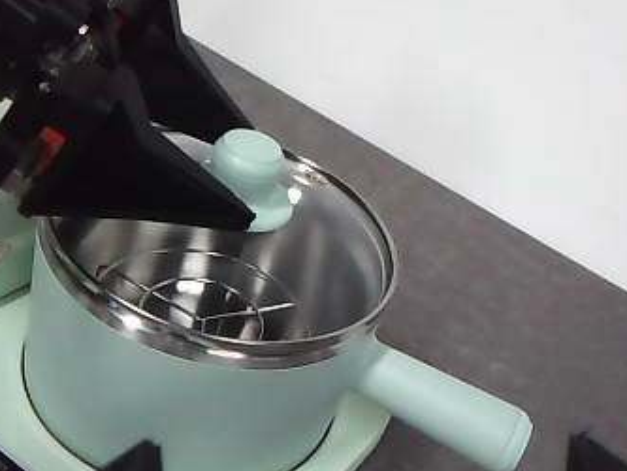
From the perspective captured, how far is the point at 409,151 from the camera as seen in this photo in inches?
31.67

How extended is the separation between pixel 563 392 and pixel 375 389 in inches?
10.42

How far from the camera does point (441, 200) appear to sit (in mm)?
767

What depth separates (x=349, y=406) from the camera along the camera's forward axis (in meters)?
0.437

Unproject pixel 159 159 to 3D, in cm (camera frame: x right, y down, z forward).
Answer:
(-5.8, -2.9, 32.5)

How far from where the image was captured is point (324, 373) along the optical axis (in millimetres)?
350

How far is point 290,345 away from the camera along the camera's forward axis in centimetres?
32.8

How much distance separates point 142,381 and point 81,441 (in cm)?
5.5

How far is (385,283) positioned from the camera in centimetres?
37.3

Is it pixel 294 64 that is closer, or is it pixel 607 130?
pixel 607 130

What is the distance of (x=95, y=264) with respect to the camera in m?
0.395

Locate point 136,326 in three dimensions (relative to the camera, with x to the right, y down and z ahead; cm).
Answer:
(-6.6, 3.4, 32.1)

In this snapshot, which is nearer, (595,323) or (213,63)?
(595,323)

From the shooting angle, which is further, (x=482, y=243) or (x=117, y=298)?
(x=482, y=243)

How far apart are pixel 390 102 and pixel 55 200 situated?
0.508m

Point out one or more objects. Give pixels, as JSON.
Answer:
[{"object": "wire rack", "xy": [194, 296]}]

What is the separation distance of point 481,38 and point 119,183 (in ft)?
1.590

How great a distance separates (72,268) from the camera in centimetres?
33.1
